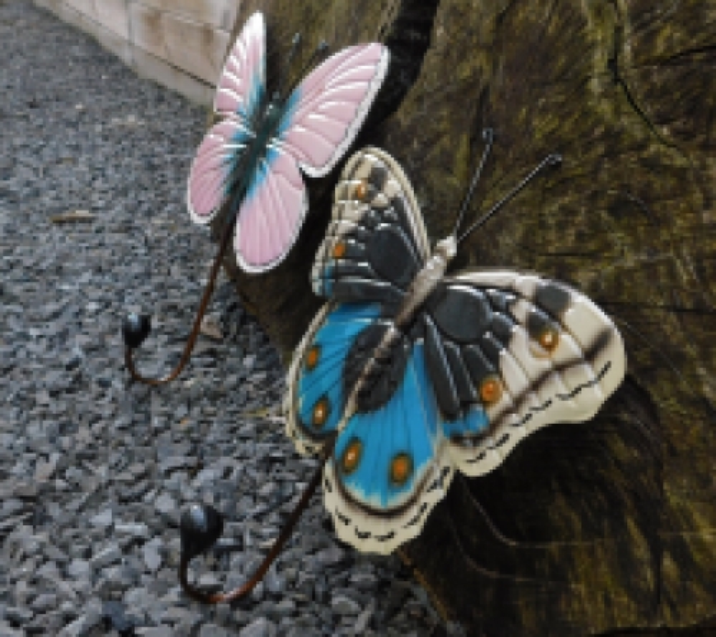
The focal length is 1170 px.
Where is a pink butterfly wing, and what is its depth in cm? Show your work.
Location: (234, 123)
Opposite edges: (198, 222), (261, 15)
Span in the image = √((261 - 198)² + (222 - 15)²) = 216 px
Physical span ≈ 9.2 cm
Distance = focal length · physical span / span in the image = 1170 · 9.2 / 216 = 49.8 cm
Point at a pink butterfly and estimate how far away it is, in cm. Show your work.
Location: (277, 142)
Opposite edges: (236, 259), (348, 47)
Span in the image = √((348 - 236)² + (259 - 47)²) = 240 px
Physical span ≈ 9.4 cm
Distance = focal length · physical span / span in the image = 1170 · 9.4 / 240 = 45.8 cm
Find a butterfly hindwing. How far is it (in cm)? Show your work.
Location: (390, 465)
Opposite edges: (361, 548), (421, 344)
Span in the image = √((421 - 361)² + (548 - 344)²) = 213 px
Physical span ≈ 6.5 cm
Distance = focal length · physical span / span in the image = 1170 · 6.5 / 213 = 35.7 cm
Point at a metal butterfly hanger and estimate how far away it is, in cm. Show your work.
Location: (421, 364)
Opposite edges: (224, 600), (559, 158)
Span in the image = √((559 - 224)² + (600 - 158)²) = 555 px
Physical span ≈ 17.0 cm
Distance = focal length · physical span / span in the image = 1170 · 17.0 / 555 = 35.8 cm
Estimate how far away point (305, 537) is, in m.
0.426
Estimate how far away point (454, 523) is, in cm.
38.9
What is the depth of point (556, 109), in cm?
36.2
